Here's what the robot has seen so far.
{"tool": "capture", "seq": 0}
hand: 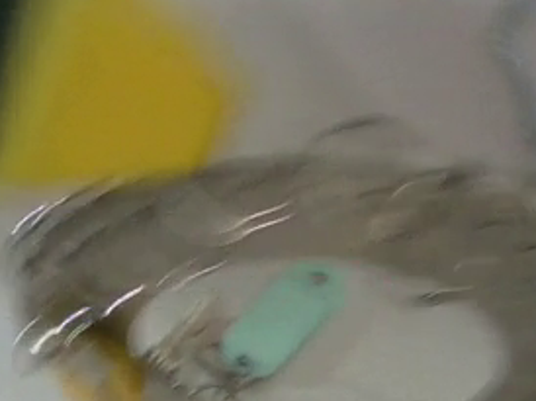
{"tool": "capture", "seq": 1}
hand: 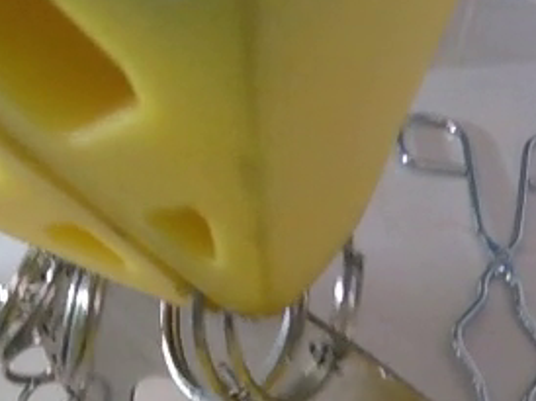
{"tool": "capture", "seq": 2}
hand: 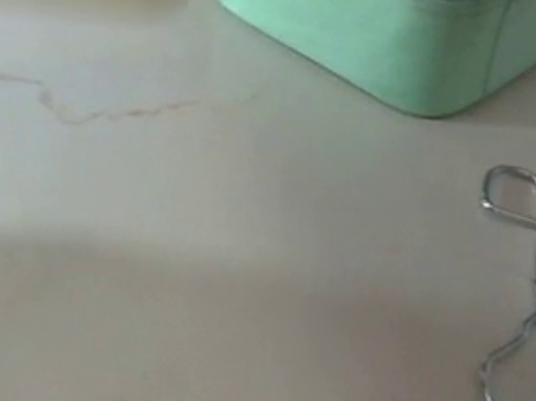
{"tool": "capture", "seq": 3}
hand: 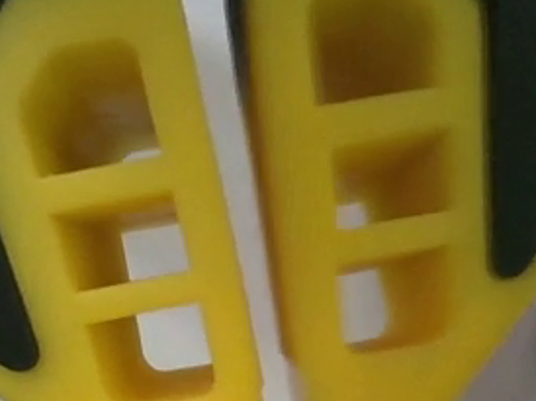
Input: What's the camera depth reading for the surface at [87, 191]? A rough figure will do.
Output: Roughly 7 cm.
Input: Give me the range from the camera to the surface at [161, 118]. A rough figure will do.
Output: 7 cm or so.
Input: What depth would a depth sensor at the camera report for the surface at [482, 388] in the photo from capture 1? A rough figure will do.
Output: Estimated at 29 cm.
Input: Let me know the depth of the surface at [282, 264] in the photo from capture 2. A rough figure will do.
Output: Close to 39 cm.
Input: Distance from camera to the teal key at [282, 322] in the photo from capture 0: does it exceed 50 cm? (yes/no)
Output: No
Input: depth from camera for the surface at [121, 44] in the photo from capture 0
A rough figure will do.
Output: The camera is 11 cm from the surface at [121, 44] in the photo from capture 0.
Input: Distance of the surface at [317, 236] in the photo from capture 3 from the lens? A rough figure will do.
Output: Roughly 7 cm from the viewpoint.
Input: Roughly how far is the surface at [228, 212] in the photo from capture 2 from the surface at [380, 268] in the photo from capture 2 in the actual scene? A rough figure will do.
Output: Around 9 cm.
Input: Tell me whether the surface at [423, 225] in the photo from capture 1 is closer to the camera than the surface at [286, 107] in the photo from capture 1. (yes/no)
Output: No
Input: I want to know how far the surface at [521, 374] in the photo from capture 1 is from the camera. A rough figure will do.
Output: About 30 cm from the camera.
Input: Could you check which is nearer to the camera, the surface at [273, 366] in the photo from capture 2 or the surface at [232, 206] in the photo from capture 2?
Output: The surface at [273, 366] in the photo from capture 2, it seems.
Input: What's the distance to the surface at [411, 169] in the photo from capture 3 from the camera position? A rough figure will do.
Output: Roughly 8 cm.
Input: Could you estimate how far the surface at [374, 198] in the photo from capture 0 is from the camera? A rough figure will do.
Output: Estimated at 13 cm.
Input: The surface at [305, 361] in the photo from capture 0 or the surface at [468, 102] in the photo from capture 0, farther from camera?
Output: My answer is the surface at [468, 102] in the photo from capture 0.
